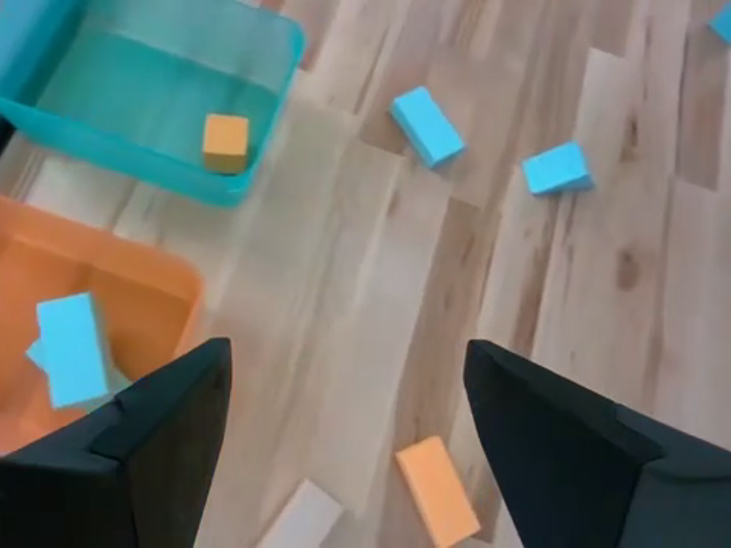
Sweeping across the picture rightward, which of the orange block @ (224, 140) or the teal block @ (70, 347) gets touched last?
Answer: the orange block
If the camera image is displayed rotated a half-turn, which side, left or right, would the teal block @ (70, 347) be on relative to the orange block @ (224, 140)?
Answer: right
